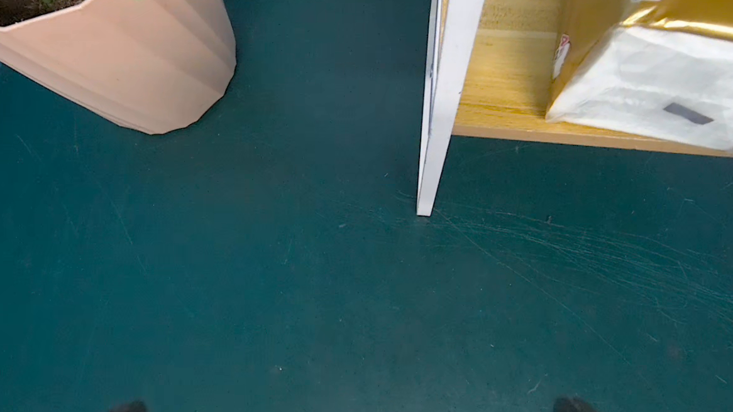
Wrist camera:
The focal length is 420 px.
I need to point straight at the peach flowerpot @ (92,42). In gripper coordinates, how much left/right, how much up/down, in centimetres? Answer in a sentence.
Move the gripper 16.1 centimetres to the left and 2.9 centimetres up.

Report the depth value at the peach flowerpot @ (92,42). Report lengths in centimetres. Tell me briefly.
The peach flowerpot @ (92,42) sits about 26.3 centimetres away.

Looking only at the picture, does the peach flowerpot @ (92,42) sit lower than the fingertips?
No.

